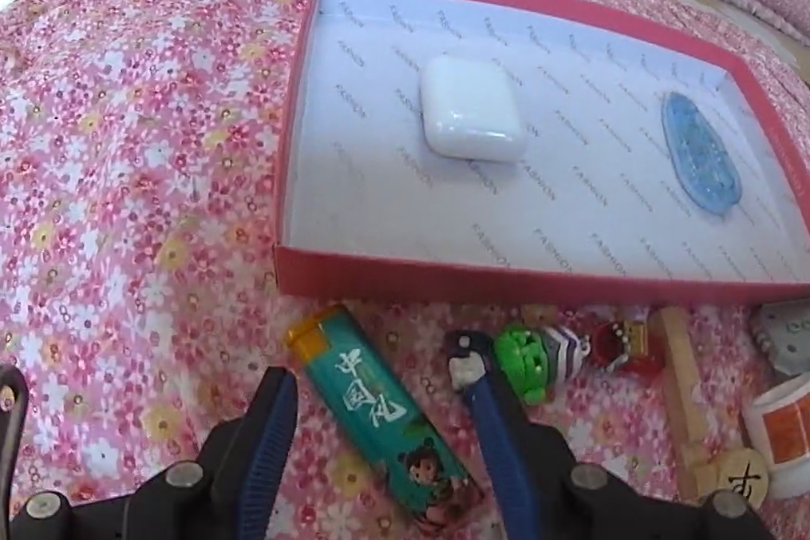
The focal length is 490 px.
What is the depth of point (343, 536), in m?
0.13
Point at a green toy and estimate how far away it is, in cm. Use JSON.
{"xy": [535, 362], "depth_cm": 14.7}
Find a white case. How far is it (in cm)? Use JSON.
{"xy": [468, 106], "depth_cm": 19.0}
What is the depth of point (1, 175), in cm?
16.5
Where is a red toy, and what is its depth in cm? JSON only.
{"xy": [627, 344], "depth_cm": 15.2}
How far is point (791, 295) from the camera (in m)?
0.17
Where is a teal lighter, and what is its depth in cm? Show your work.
Pixel: (388, 420)
Endpoints: (350, 440), (411, 395)
Size in the image = √((411 - 350)² + (440 - 395)²) = 76 px
Real size ≈ 2.3 cm
Depth = focal length · real size / size in the image = 490 · 2.3 / 76 = 14.8 cm
